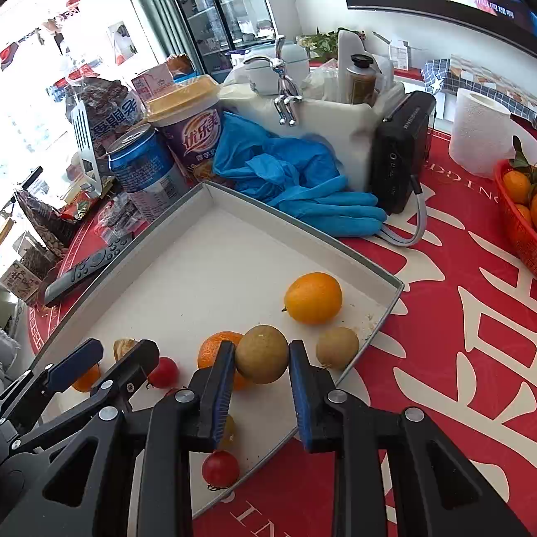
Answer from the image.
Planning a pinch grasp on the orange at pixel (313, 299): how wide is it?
Approximately 3.7 cm
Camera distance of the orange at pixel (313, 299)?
Approximately 15.1 cm
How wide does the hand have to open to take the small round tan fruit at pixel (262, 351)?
Approximately 2.4 cm
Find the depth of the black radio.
Approximately 14.6 cm
